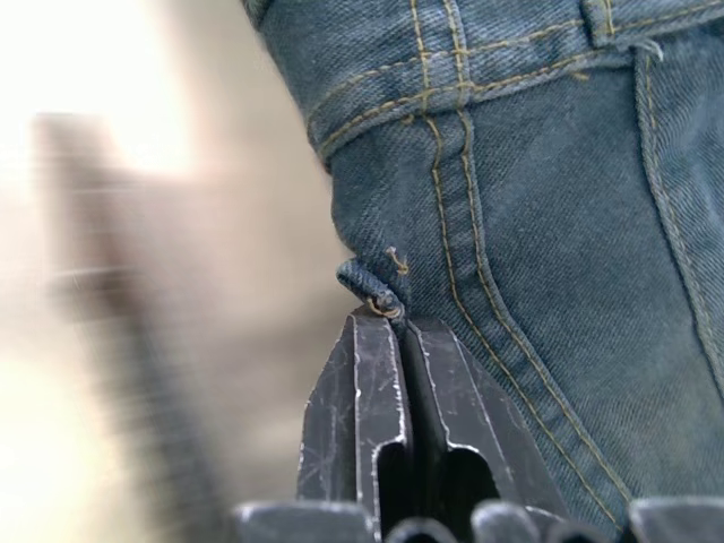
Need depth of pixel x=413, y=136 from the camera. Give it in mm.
about 94 mm
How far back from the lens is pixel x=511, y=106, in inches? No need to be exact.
about 4 in
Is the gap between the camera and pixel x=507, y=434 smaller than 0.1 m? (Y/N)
Y
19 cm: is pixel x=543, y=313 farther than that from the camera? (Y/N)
N
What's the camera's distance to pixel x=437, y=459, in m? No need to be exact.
about 0.06 m
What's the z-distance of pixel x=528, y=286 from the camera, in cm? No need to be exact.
about 11 cm
